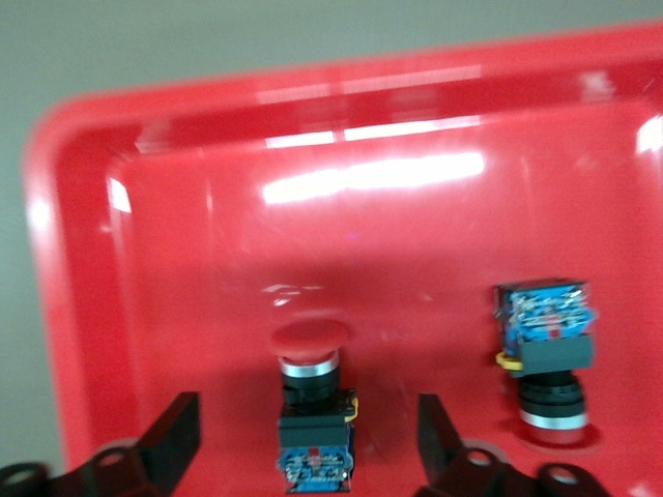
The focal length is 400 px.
Relative to the jaws and in their own frame, the red tray @ (82, 312) is twelve centimetres to the left, three centimetres up and four centimetres forward.
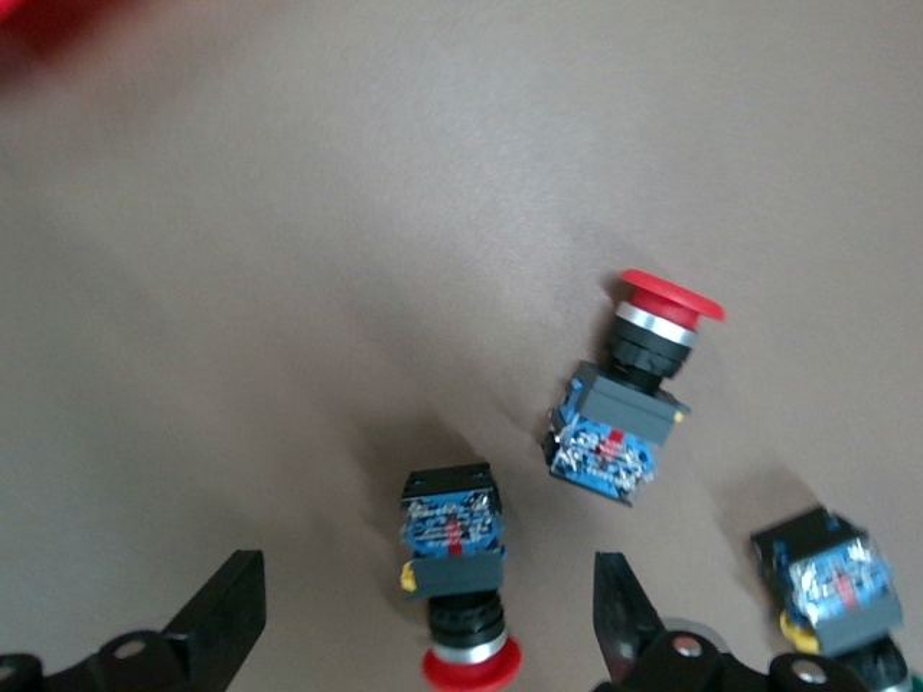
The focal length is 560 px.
Relative to the jaws and in their own frame, the red button @ (459, 578) is one centimetre to the right, two centimetres down and three centimetres forward.
